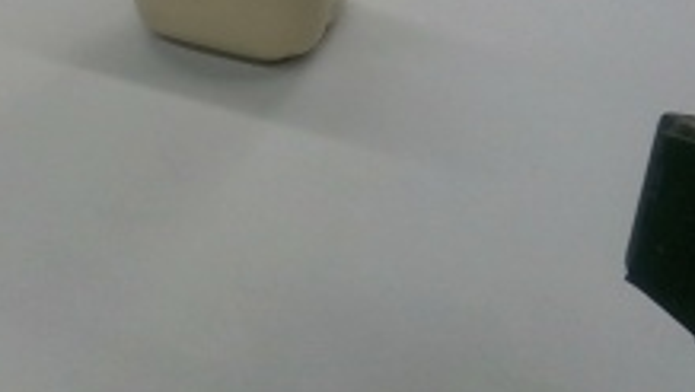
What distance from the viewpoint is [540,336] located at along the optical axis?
199 millimetres

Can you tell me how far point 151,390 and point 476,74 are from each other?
0.609ft

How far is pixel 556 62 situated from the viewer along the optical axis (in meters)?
0.305

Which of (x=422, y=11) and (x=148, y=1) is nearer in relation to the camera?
(x=148, y=1)

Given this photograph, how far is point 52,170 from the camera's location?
8.79 inches

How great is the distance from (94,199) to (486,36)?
0.618 feet

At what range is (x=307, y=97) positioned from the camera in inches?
10.57

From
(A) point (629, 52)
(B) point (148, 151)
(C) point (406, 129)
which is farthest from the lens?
(A) point (629, 52)

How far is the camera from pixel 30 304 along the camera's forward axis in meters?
0.185

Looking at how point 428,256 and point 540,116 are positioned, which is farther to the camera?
point 540,116

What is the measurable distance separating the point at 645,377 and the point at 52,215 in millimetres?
173

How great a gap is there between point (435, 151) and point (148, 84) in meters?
0.113

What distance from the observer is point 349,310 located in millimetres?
197

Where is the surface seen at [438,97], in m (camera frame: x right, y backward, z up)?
(0.034, -0.278, 0.039)

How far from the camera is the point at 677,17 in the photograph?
34.4cm

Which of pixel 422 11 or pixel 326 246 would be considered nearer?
pixel 326 246

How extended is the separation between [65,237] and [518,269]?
13.6cm

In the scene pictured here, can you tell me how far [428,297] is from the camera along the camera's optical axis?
0.670ft

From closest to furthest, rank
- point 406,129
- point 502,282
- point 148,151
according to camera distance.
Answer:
point 502,282 < point 148,151 < point 406,129

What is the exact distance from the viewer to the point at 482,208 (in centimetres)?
23.3

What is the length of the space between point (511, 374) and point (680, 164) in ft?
0.367

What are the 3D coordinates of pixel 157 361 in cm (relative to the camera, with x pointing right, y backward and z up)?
(-5.0, -17.8, -4.3)

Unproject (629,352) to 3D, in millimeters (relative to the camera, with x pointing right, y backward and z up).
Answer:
(73, -198, -41)
